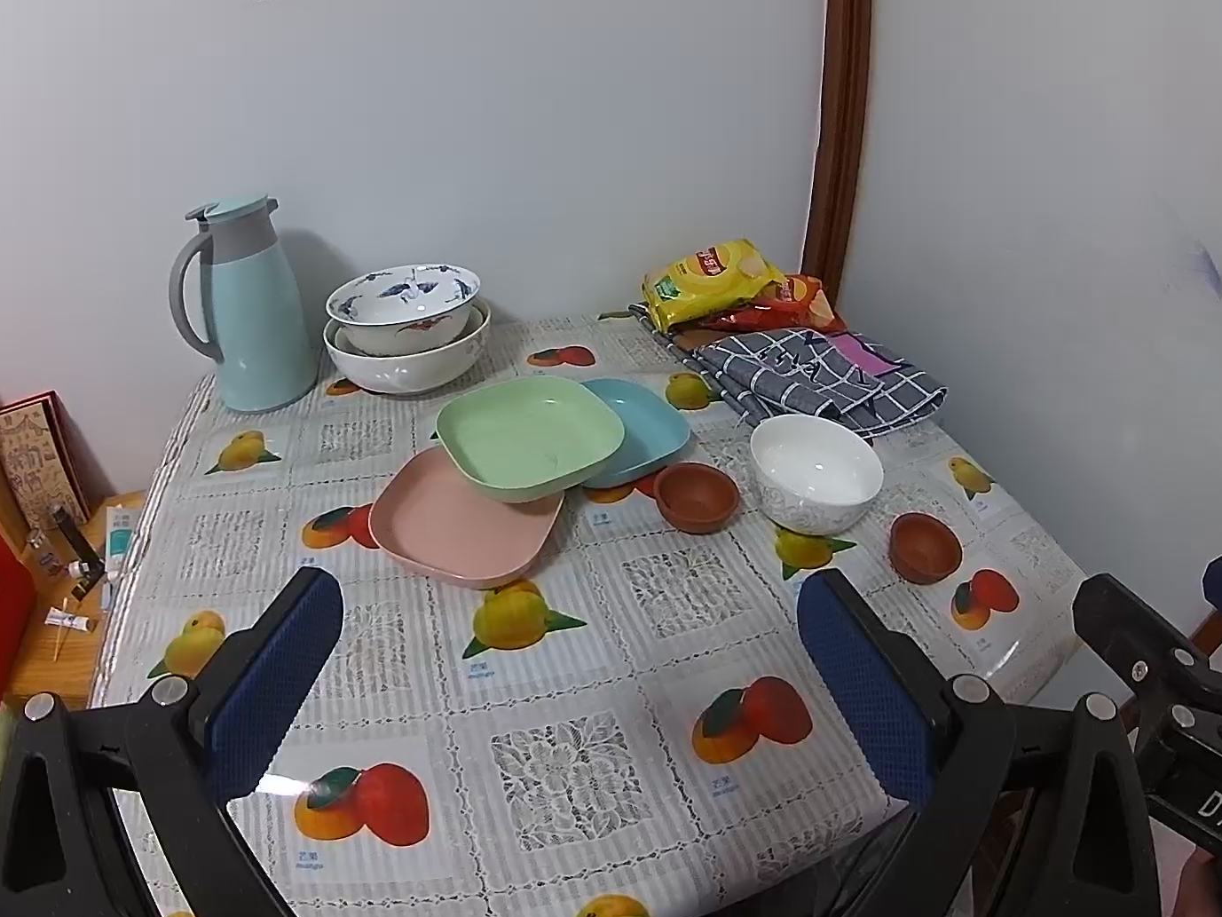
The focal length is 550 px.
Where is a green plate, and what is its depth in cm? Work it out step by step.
Pixel: (524, 438)
Edge pixels: (454, 463), (608, 407)
Size in pixels = sqrt((608 - 454)^2 + (463 - 407)^2) = 164 px
True size: about 13.8 cm
Distance from the camera = focal length * true size / size in pixels = 550 * 13.8 / 164 = 46.3 cm
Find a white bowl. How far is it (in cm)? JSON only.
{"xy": [819, 475], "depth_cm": 45.5}
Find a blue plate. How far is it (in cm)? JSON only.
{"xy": [657, 430], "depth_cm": 52.9}
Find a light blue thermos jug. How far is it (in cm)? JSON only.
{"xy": [257, 339], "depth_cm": 52.0}
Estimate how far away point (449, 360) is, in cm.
55.1
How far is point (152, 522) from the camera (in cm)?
40.1
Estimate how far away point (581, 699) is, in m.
0.309
